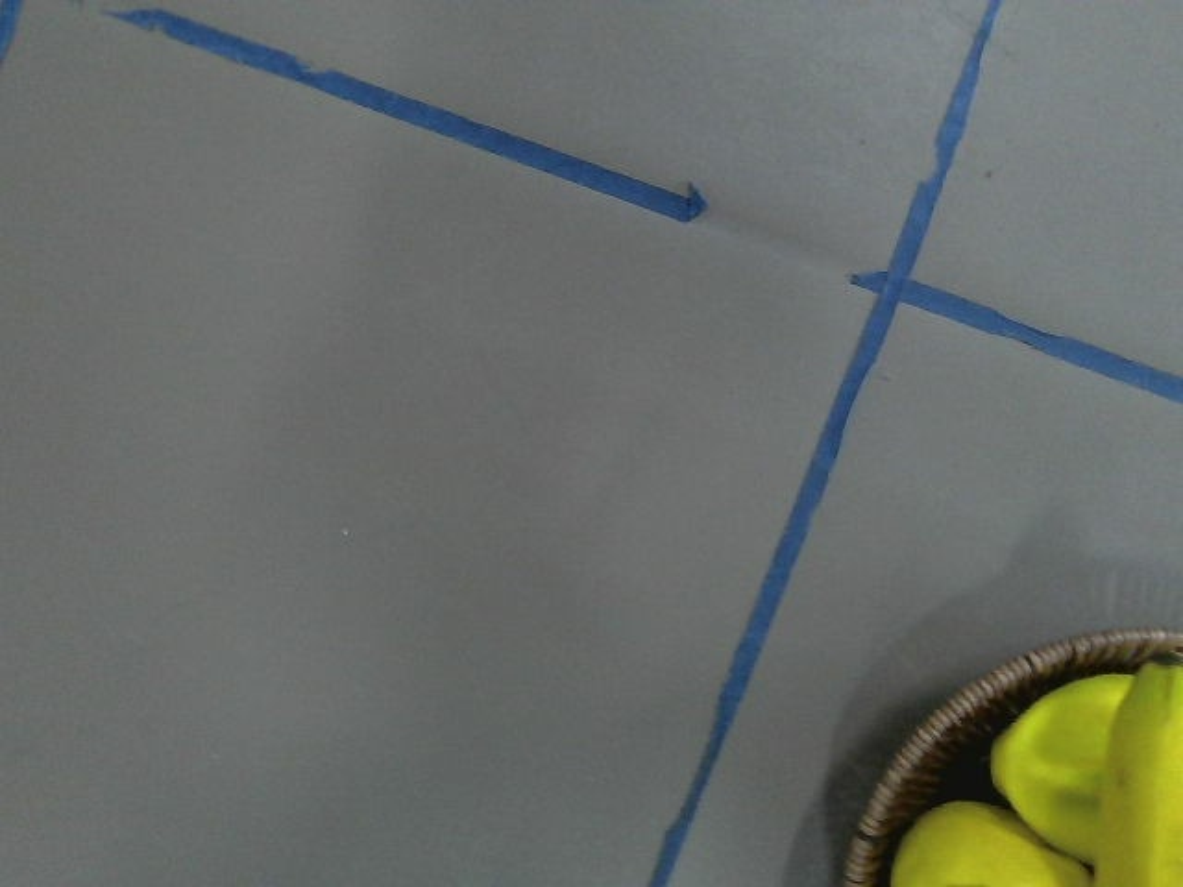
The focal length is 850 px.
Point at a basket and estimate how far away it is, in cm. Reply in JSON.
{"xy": [938, 765], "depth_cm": 34.6}
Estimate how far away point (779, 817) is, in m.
0.373
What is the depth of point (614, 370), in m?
0.366
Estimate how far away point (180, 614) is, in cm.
37.4
